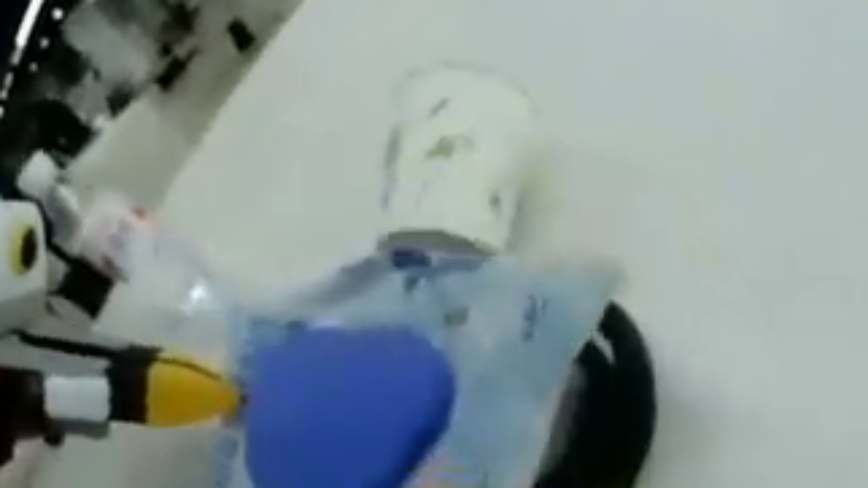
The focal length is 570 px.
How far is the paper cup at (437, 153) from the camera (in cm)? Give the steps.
Physical span ≈ 5.9 cm
Edges: (389, 147), (528, 166)
Span in pixels = √((528 − 389)² + (166 − 147)²) = 140 px
Distance from the camera = focal length × physical span ÷ span in pixels = 570 × 5.9 ÷ 140 = 24.0 cm
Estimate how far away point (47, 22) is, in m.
3.739
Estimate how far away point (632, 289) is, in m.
0.203
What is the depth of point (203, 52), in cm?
439.8
